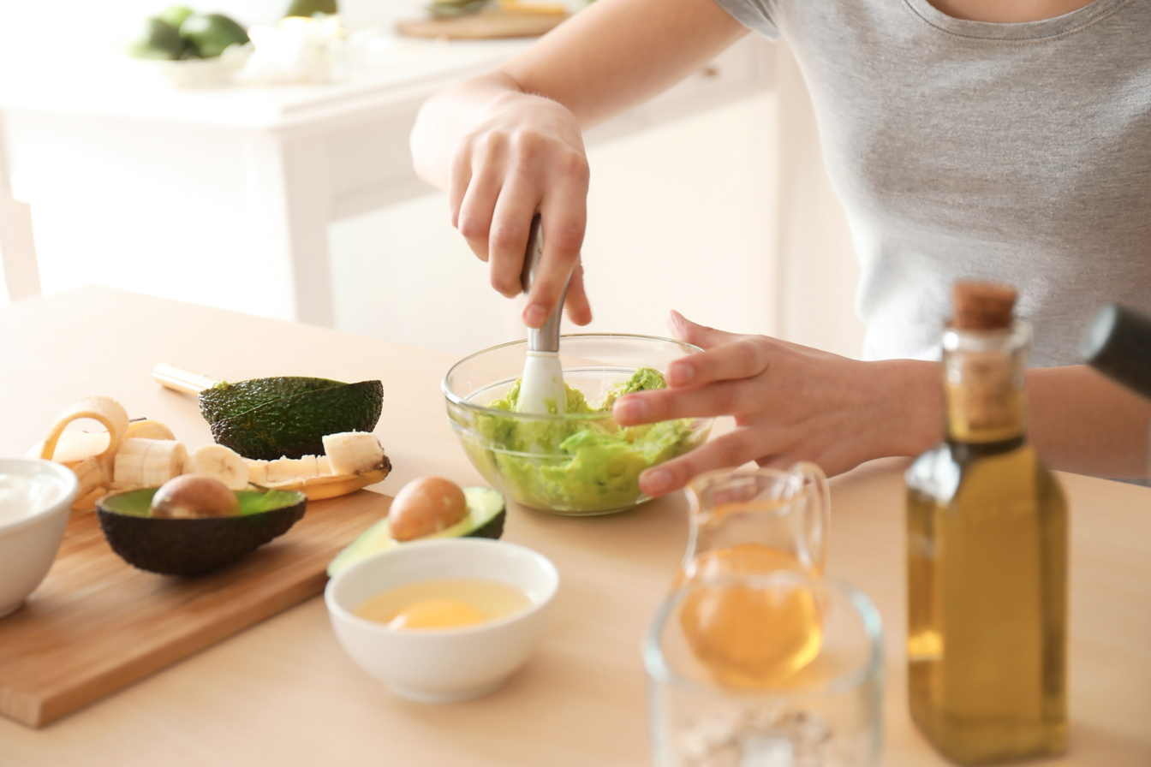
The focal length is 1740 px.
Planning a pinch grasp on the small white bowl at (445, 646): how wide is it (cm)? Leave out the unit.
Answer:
9.6
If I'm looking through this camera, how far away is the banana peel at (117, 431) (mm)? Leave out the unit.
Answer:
972
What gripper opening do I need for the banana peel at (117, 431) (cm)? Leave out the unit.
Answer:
3.6
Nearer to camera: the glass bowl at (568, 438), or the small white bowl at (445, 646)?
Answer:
small white bowl
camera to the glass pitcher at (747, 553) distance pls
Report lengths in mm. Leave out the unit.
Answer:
788
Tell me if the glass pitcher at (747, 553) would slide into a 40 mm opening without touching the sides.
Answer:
No
